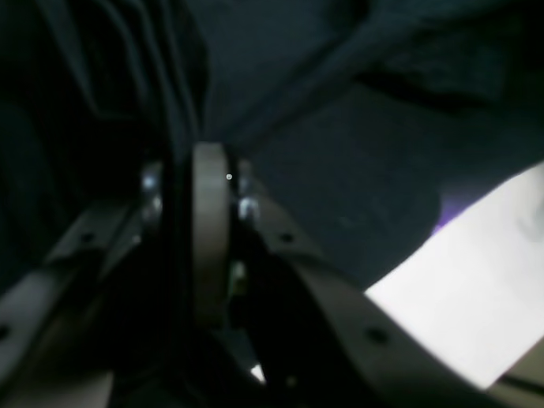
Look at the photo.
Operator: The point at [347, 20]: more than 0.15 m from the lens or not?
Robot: Yes.
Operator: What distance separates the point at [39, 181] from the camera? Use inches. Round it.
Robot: 5
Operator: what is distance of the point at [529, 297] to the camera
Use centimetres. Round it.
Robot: 24
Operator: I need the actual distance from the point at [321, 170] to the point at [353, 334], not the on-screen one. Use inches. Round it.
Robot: 5
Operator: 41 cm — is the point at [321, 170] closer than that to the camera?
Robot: Yes.
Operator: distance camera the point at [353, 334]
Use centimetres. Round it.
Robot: 7
